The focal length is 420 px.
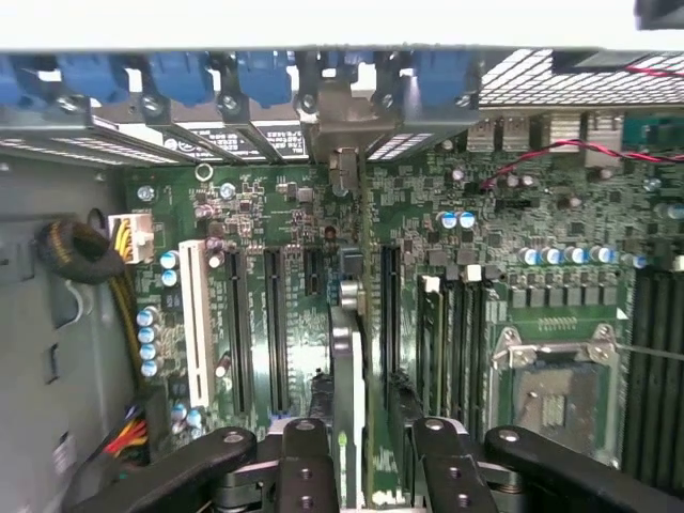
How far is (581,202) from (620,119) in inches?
1.90

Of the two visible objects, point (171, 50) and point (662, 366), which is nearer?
point (171, 50)

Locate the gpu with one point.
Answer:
(346, 397)

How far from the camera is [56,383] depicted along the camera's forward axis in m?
0.17

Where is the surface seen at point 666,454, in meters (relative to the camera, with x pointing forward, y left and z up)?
(0.247, -0.193, -0.115)

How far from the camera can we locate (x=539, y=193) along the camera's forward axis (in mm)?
225

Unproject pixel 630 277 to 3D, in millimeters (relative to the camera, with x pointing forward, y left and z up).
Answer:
(233, -161, -9)

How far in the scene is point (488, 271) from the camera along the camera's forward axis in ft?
0.69

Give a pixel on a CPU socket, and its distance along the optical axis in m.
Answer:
[552,385], 0.238 m

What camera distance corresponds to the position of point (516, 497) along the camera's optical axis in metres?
0.09

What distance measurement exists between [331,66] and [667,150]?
0.21 m

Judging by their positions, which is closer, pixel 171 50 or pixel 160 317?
pixel 171 50

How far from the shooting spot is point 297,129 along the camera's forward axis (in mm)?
129

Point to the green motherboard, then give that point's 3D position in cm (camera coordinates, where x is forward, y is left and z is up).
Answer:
[257,215], at (21.9, 4.4, 2.4)

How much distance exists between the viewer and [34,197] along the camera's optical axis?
0.514 feet

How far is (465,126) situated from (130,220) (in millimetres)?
155

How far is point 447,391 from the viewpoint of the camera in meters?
0.23

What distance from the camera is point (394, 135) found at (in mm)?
126

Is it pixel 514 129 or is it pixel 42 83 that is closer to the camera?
pixel 42 83

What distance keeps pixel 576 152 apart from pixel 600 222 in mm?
53
